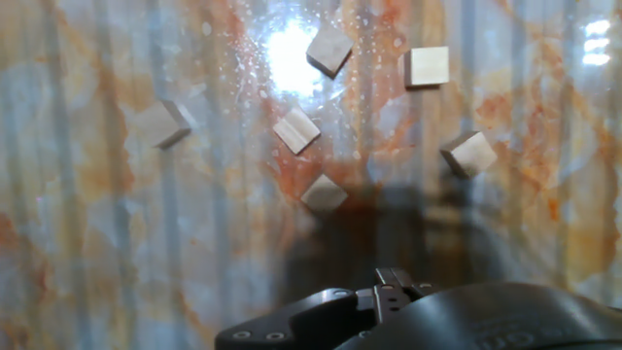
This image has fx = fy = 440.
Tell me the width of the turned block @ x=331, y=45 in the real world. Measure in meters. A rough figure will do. 0.03m, roughly.
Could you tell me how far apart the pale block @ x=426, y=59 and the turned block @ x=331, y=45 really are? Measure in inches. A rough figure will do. Somewhere around 3in.
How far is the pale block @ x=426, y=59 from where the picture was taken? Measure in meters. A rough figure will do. 0.36m.
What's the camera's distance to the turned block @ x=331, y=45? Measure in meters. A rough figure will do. Around 0.36m.
